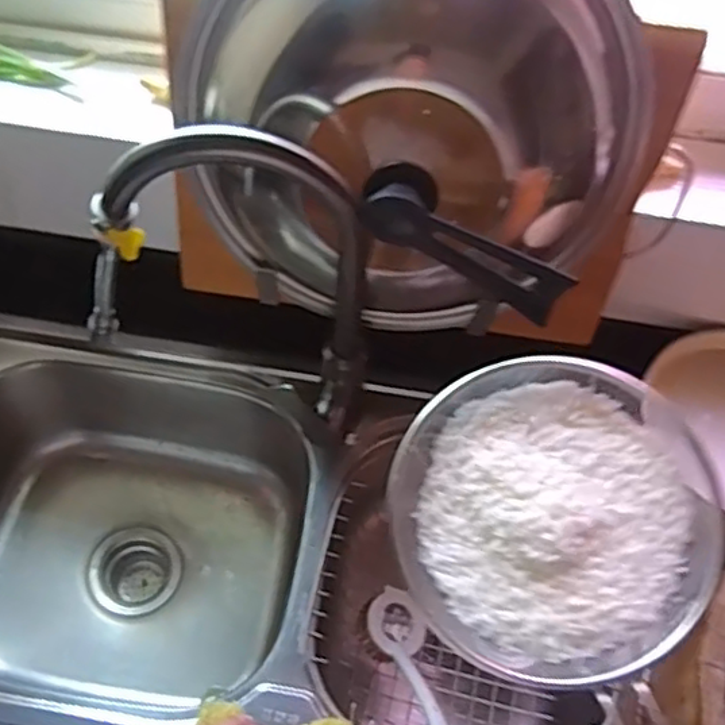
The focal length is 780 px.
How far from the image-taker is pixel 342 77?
0.634 metres

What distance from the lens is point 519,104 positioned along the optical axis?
2.102 ft

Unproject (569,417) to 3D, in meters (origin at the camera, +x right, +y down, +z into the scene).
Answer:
(0.142, 0.040, 0.550)

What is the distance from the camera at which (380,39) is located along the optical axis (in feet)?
2.042

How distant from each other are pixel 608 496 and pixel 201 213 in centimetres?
42.4

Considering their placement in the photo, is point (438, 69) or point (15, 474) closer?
point (438, 69)

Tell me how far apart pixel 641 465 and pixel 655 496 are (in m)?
0.022

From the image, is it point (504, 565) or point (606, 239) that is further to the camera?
point (606, 239)

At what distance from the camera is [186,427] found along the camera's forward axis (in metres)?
0.963

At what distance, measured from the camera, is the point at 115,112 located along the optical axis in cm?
71.9

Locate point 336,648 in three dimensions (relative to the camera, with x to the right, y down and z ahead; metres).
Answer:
(-0.028, 0.308, 0.813)

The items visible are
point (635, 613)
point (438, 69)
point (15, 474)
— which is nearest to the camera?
point (635, 613)

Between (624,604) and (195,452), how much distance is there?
1.972ft

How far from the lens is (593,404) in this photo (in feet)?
1.824

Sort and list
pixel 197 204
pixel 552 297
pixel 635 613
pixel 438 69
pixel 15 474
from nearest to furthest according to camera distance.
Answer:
pixel 635 613
pixel 552 297
pixel 438 69
pixel 197 204
pixel 15 474

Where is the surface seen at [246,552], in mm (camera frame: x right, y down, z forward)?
(-144, 235, 932)

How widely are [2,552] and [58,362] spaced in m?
0.252

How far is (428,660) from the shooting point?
0.782 meters

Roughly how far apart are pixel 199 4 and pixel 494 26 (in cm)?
22.2

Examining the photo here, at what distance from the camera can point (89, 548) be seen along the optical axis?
0.928m

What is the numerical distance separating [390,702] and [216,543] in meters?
0.291

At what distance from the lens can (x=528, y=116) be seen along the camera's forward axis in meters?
0.643

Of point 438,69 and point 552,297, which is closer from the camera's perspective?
point 552,297
